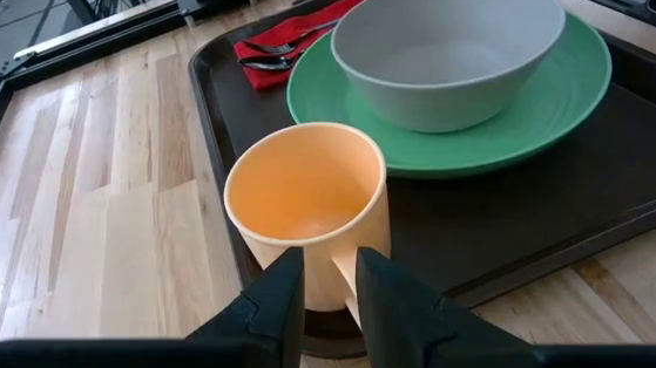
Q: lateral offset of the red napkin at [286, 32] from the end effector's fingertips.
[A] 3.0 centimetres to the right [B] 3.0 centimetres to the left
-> B
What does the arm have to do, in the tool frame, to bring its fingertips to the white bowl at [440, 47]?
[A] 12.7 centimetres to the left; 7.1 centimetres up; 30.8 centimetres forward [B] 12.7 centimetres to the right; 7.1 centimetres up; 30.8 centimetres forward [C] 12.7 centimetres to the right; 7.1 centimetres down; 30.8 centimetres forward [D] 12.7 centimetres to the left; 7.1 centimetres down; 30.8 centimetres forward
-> B
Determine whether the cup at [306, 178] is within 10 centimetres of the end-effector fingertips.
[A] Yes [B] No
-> B
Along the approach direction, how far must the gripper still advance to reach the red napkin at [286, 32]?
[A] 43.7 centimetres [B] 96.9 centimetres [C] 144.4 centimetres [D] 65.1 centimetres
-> A
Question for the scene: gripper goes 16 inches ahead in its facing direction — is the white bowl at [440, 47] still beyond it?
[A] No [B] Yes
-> A
